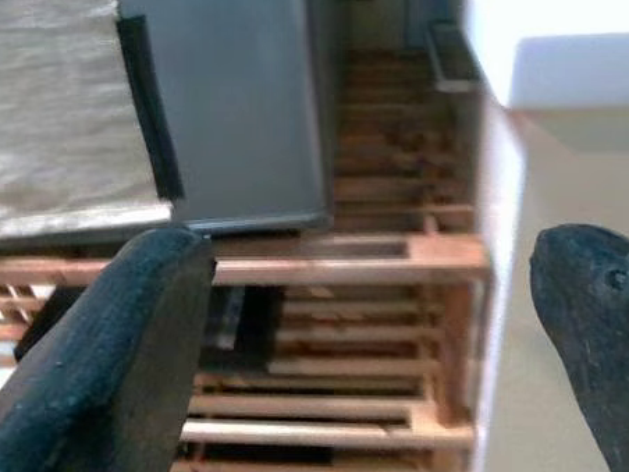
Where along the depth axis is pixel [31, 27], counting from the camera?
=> Its depth is about 32.5 cm.
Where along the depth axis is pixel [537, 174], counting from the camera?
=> Its depth is about 29.6 cm.
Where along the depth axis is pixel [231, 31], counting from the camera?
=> Its depth is about 32.1 cm.
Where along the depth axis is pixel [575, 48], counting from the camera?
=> Its depth is about 24.3 cm.
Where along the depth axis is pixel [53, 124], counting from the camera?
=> Its depth is about 36.1 cm.
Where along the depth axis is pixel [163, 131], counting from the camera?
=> Its depth is about 35.8 cm.
